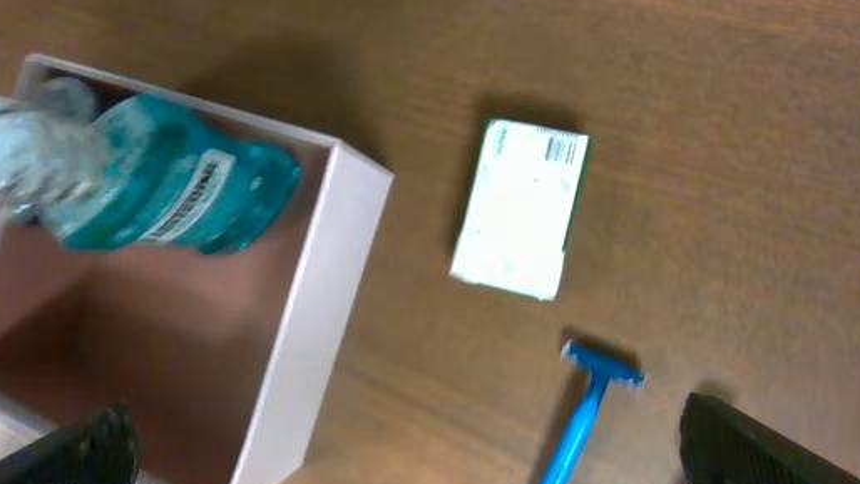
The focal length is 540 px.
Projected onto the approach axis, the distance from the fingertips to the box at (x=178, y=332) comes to 9.0 inches.
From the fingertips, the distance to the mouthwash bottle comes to 7.0 inches.
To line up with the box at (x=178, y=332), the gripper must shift left.
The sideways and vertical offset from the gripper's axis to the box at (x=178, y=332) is 5.8 inches left and 5.5 inches down.
